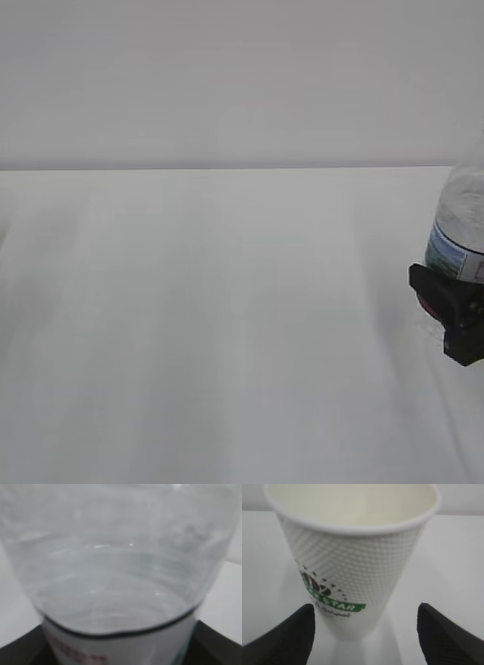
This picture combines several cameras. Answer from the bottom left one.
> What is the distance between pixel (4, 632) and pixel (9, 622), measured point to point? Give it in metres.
~0.017 metres
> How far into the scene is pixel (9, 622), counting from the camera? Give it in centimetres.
It's about 25.6 centimetres away.
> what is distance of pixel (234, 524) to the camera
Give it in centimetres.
37.1 centimetres, roughly.
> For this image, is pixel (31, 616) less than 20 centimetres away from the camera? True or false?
False.
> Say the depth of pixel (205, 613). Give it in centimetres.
Roughly 28.1 centimetres.
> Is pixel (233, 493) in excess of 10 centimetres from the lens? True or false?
True.
